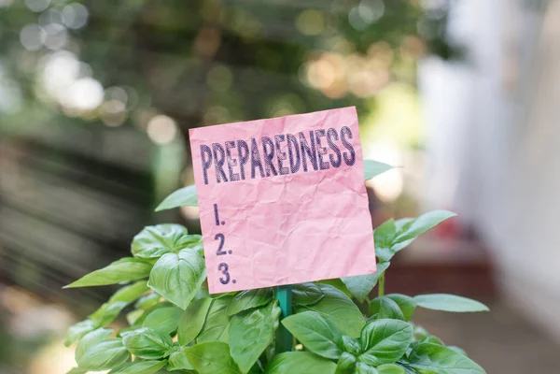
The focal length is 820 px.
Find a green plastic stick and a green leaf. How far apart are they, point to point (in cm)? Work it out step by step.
Green plastic stick: pixel (286, 312), depth: about 37.2 cm
Green leaf: pixel (115, 273), depth: about 38.7 cm
Difference across the image: about 8.2 cm
Depth difference = 38.7 - 37.2 = 1.5 cm
Total distance = sqrt(difference across the image^2 + depth difference^2) = sqrt(8.2^2 + 1.5^2) = 8.3 cm
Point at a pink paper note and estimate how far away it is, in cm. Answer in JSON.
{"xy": [283, 201], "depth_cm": 36.7}
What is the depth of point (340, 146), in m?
0.37
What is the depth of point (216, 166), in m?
0.37
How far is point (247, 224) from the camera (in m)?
0.37
